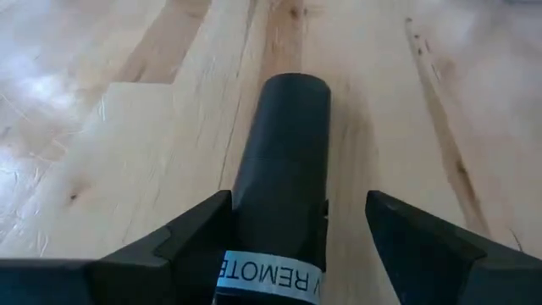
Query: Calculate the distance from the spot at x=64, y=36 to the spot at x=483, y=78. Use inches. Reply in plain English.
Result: Straight-line distance, the spot at x=64, y=36 to the spot at x=483, y=78: 13.0 inches.
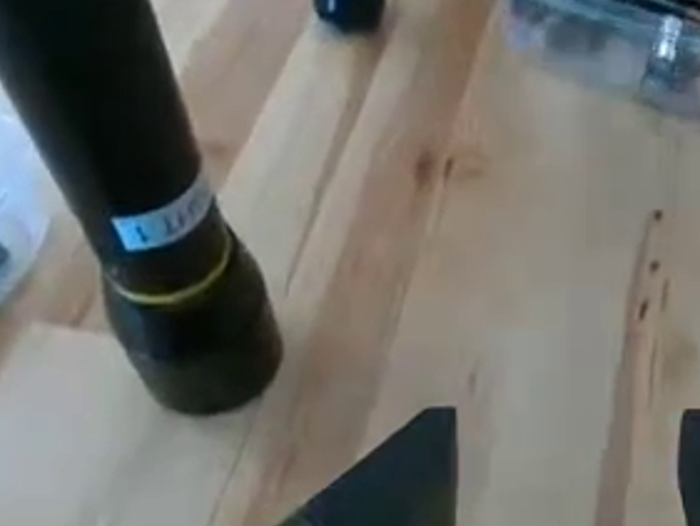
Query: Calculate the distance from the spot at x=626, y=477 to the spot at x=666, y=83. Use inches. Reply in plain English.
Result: Straight-line distance, the spot at x=626, y=477 to the spot at x=666, y=83: 7.7 inches.
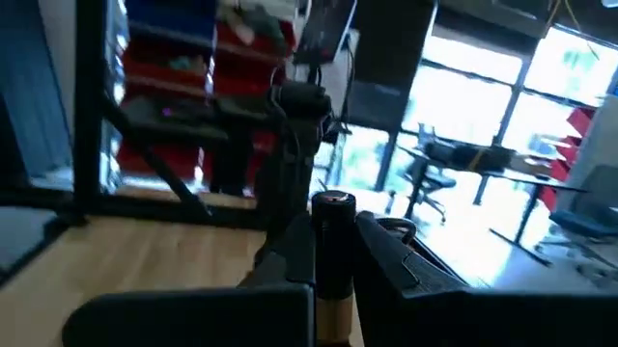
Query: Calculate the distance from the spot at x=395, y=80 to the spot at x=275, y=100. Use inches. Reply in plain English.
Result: Straight-line distance, the spot at x=395, y=80 to the spot at x=275, y=100: 129.0 inches.
